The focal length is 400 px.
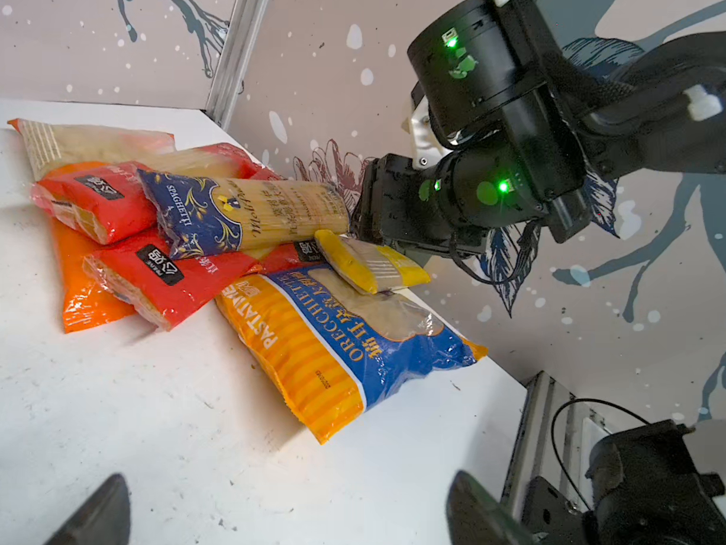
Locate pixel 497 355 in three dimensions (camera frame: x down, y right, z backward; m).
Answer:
(0.119, 0.201, -0.681)

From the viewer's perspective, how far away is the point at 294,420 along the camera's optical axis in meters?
0.34

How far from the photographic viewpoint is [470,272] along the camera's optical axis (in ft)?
2.17

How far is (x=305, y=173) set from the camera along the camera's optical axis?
745 mm

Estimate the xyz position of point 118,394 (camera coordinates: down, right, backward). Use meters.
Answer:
(0.084, -0.180, -0.267)

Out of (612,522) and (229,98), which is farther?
(229,98)

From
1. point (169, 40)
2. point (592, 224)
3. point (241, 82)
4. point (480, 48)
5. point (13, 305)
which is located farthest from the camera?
point (241, 82)

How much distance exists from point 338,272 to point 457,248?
14.4 centimetres

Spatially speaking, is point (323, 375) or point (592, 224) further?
point (592, 224)

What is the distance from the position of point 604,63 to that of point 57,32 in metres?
0.70

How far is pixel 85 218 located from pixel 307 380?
214 mm

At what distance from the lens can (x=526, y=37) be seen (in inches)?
9.41

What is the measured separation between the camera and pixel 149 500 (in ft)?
0.77

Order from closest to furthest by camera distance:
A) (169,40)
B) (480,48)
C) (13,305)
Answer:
(480,48) < (13,305) < (169,40)

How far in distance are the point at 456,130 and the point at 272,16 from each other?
0.60 m

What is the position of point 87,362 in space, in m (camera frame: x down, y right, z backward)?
(0.064, -0.208, -0.270)

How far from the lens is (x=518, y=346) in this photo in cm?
66.4

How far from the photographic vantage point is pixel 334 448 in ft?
1.14

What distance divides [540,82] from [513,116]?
0.02 m

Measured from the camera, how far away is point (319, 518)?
0.965 feet

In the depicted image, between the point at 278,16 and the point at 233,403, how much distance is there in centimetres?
64.5

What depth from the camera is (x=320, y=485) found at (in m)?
0.31

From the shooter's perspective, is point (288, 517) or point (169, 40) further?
point (169, 40)
